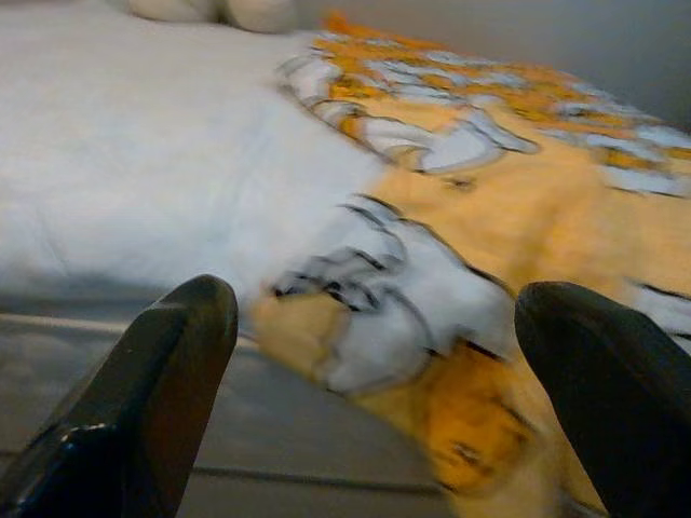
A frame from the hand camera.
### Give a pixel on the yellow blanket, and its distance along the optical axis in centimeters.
431,325, 40.7 cm

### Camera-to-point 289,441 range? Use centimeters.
48.5

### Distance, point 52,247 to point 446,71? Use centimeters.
91.5

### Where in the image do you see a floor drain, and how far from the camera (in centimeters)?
Can't see any floor drain

